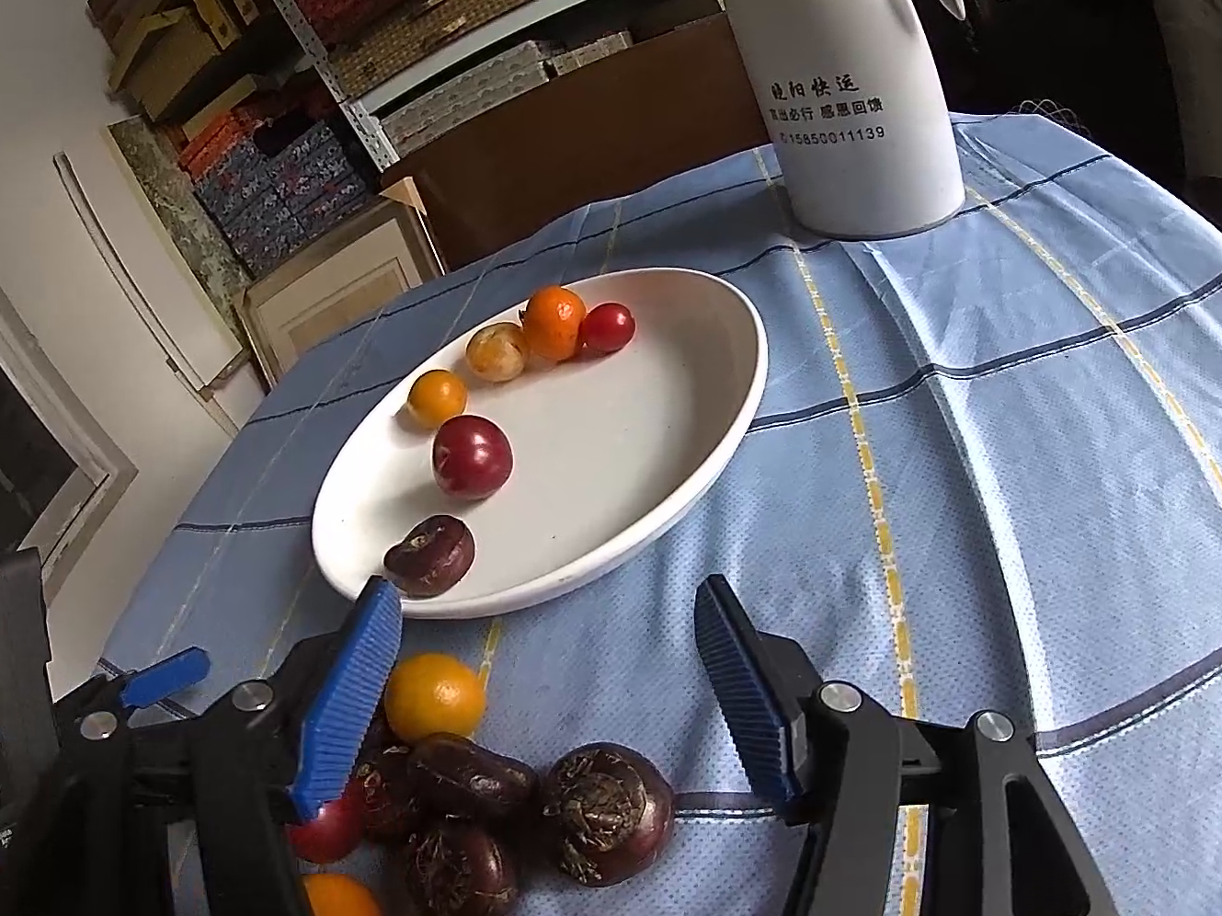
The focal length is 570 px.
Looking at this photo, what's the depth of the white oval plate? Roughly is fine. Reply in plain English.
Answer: From the lens, the white oval plate is about 27 centimetres away.
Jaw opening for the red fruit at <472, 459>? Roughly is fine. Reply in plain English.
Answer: A grasp on the red fruit at <472, 459> requires a jaw opening of about 4 centimetres.
